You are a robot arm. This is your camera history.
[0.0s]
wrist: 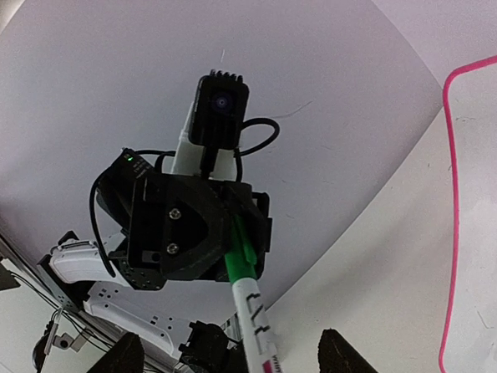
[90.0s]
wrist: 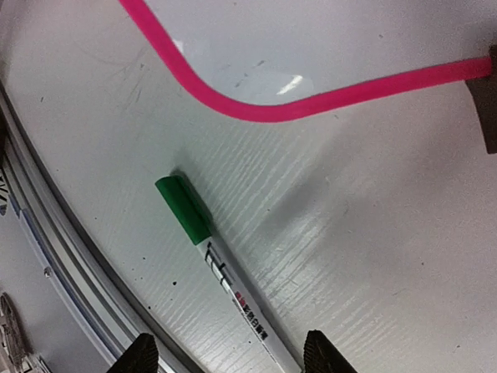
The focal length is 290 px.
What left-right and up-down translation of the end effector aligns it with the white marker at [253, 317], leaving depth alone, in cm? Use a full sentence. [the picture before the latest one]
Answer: Move 0.6 centimetres to the right and 1.2 centimetres up to align with the white marker at [253, 317].
